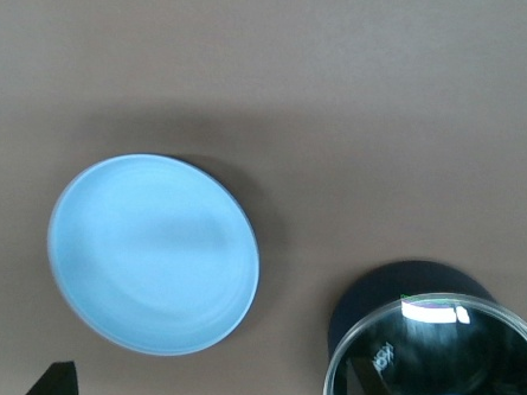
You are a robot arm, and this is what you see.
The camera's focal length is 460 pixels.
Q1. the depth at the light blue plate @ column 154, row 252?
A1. 44.4 cm

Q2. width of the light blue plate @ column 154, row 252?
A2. 20.0 cm

